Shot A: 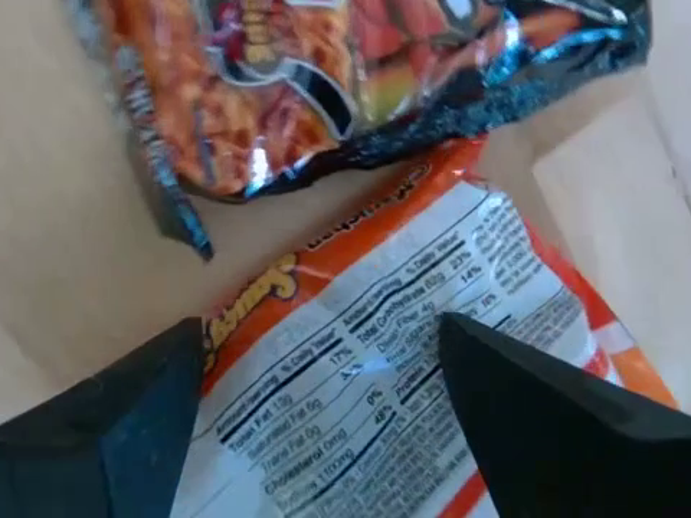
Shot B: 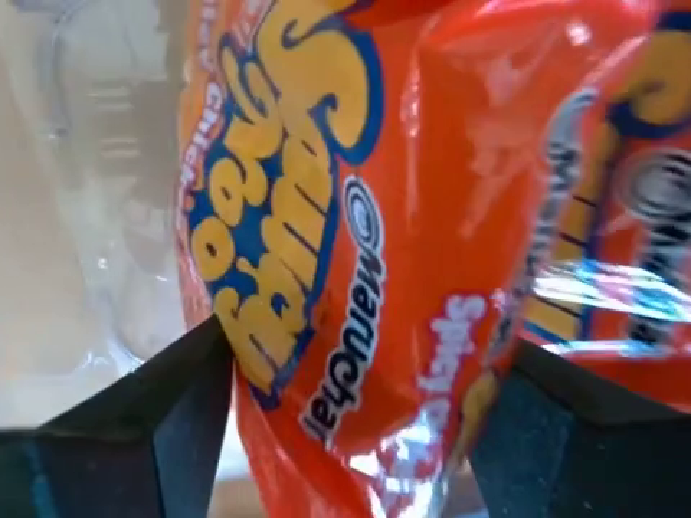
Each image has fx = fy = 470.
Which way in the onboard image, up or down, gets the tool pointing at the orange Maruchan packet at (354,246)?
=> up
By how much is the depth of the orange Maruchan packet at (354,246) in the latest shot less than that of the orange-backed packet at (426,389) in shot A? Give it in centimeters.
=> 3.5
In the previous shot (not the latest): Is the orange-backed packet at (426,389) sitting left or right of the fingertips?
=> right
